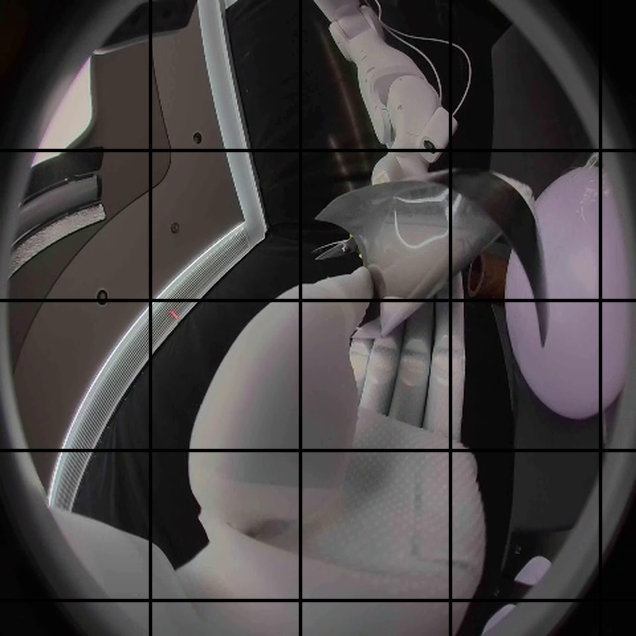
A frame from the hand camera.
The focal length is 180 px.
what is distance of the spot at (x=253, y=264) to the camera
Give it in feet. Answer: I'd say 4.7 feet.
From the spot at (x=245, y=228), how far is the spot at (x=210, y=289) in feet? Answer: About 1.9 feet, straight-line.
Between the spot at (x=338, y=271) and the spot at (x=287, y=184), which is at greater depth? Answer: I'd go with the spot at (x=287, y=184).
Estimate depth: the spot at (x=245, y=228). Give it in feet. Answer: Around 5.0 feet.
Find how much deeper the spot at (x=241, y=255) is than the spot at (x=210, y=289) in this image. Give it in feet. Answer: The gap is 0.8 feet.
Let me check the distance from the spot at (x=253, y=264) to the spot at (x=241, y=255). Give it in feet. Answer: I get 0.7 feet.
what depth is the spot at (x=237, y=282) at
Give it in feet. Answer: Maybe 4.3 feet.
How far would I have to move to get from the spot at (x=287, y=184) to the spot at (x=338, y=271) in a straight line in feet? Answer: They're about 2.7 feet apart.
